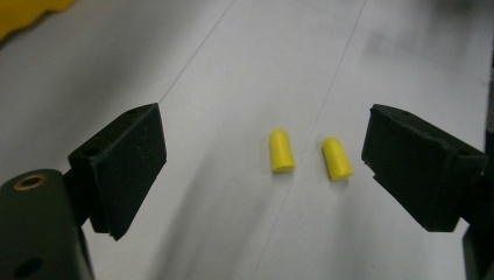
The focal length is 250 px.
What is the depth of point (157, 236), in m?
0.127
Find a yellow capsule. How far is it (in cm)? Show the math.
Pixel: (282, 151)
Edges: (279, 128), (284, 171)
Apparent span = √((284 − 279)² + (171 − 128)²) = 43 px
True span ≈ 2.5 cm
Depth = focal length × true span ÷ apparent span = 250 × 2.5 ÷ 43 = 14.5 cm
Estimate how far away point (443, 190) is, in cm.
6.8
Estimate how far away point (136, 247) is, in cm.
12.4
